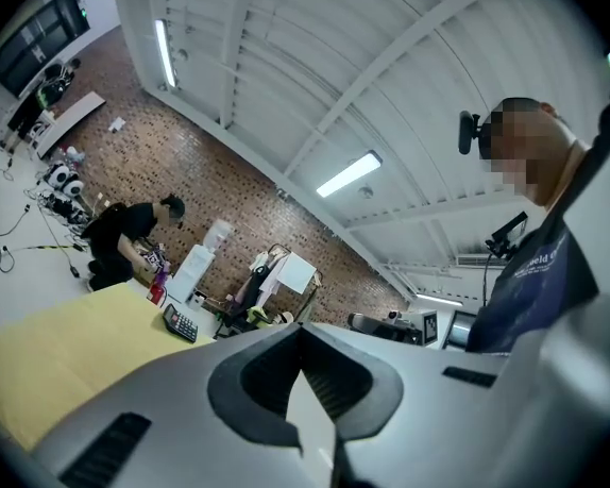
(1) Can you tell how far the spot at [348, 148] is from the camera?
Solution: about 75.4 inches
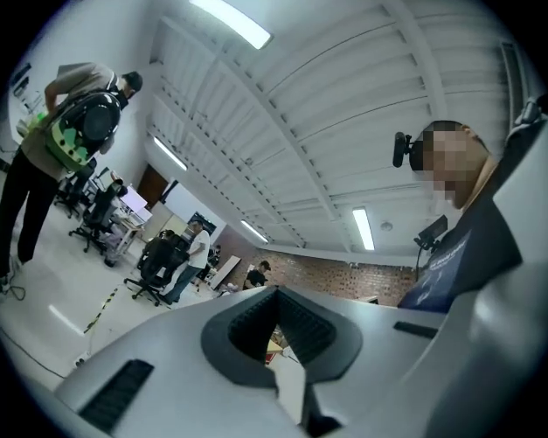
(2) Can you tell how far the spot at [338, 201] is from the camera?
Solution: about 87.8 inches
